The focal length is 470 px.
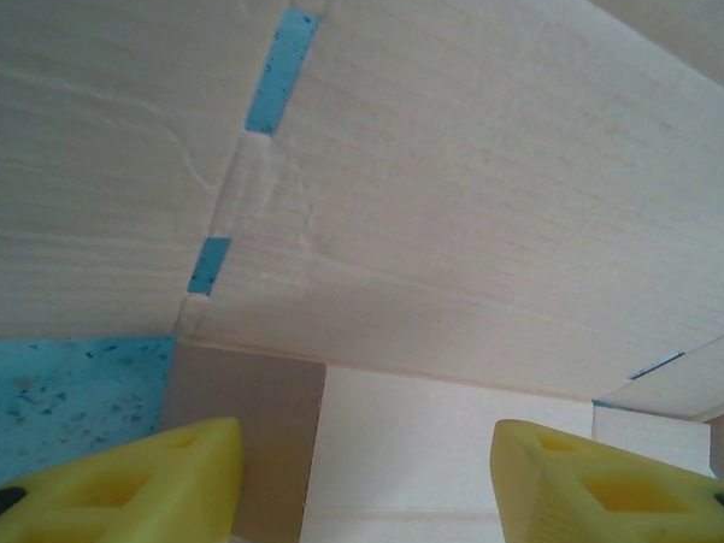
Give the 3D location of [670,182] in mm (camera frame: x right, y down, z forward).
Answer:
(58, -17, 88)

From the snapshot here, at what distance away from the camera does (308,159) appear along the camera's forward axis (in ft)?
0.25

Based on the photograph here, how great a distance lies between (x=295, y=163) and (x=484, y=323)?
0.07m

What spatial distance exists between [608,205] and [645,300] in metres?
0.04

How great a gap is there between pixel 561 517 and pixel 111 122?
8.3cm

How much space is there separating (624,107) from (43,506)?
0.10 meters

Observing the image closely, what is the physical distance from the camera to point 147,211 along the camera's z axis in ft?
0.26

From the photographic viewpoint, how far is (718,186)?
0.09 m

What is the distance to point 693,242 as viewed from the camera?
103 millimetres

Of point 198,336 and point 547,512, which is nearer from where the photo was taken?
point 547,512

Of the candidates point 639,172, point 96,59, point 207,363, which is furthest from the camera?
point 207,363

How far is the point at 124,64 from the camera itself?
6.0cm

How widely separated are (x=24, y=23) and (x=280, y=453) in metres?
0.08

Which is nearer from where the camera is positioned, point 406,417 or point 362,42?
point 362,42

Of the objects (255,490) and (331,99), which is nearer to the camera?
(331,99)

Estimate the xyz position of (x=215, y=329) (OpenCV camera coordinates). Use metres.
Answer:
(-0.035, 0.014, 0.110)

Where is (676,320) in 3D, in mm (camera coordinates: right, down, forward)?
(87, 14, 129)

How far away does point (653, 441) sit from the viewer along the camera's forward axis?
18.1 cm

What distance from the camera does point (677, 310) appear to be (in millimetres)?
125

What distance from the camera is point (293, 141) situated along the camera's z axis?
0.07 metres

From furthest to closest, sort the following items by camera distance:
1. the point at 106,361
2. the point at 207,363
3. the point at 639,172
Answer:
the point at 106,361 → the point at 207,363 → the point at 639,172

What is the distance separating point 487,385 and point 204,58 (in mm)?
126

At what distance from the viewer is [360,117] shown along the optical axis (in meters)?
0.07
